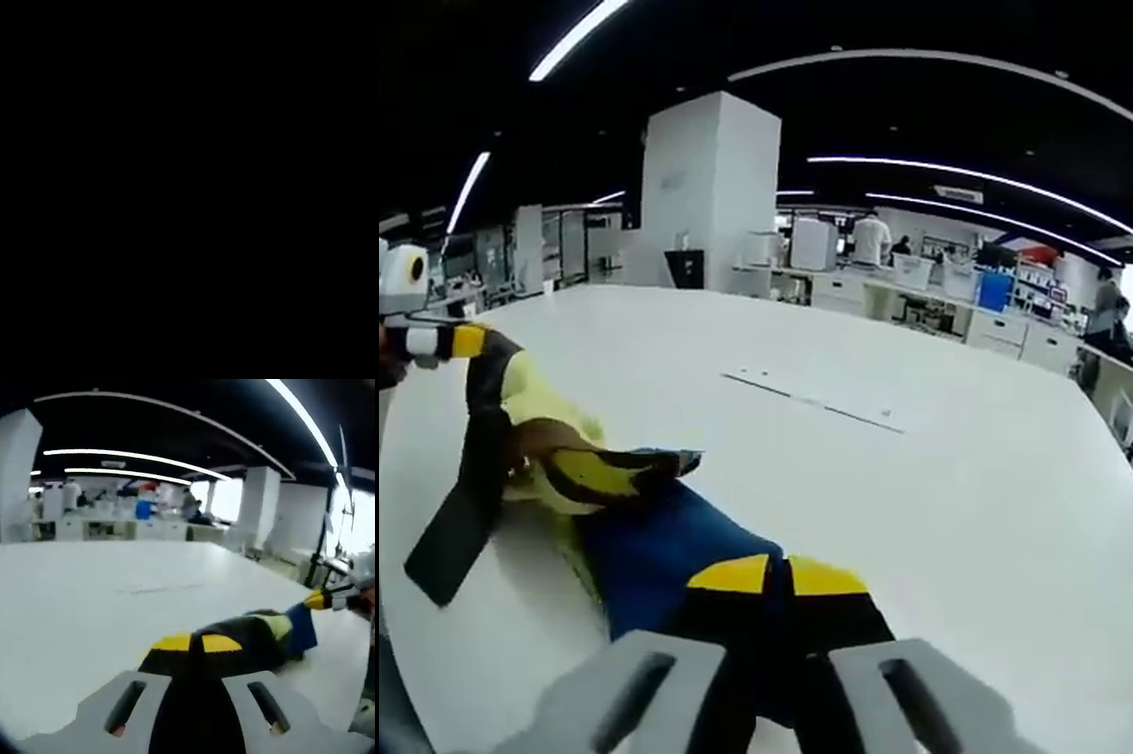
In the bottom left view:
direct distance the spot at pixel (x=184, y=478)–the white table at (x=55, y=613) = 6.65 m
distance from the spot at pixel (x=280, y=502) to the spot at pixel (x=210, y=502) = 2.49 m
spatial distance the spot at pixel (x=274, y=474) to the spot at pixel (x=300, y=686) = 4.95 m
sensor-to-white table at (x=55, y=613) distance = 0.27 m
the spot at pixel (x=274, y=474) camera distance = 3.64 m
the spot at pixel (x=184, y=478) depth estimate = 5.89 m
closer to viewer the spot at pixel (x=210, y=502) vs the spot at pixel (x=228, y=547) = The spot at pixel (x=228, y=547)
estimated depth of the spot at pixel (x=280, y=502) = 4.14 m
